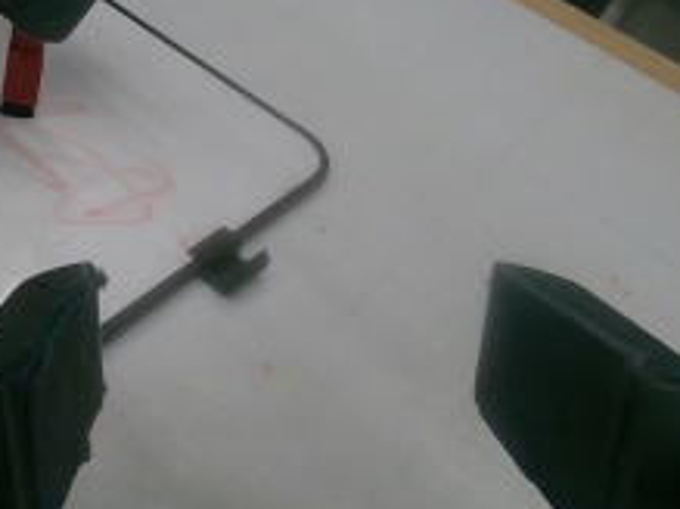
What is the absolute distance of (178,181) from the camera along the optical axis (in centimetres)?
21.8

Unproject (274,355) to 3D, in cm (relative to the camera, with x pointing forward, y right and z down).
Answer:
(18.7, -1.9, 2.8)

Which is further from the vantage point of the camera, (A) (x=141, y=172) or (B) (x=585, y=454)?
(A) (x=141, y=172)

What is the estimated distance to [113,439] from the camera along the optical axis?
6.04 inches

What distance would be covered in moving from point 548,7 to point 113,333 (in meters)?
0.376

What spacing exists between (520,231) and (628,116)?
0.137 m

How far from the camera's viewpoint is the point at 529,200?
284mm

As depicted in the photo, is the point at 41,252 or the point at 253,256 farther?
the point at 253,256

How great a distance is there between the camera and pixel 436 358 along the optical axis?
208 mm

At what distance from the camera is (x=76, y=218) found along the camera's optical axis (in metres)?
0.192

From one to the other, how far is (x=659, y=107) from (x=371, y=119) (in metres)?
0.182

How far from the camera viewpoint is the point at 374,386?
0.632ft

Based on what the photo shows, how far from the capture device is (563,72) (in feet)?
1.229

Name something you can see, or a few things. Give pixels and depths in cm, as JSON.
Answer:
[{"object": "small black clip", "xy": [225, 265], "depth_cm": 19.9}]

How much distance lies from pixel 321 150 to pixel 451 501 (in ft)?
0.440

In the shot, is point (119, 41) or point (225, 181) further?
point (119, 41)

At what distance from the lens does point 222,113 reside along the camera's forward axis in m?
0.252

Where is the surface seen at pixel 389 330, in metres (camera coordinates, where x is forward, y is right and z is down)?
(0.210, 0.014, 0.023)
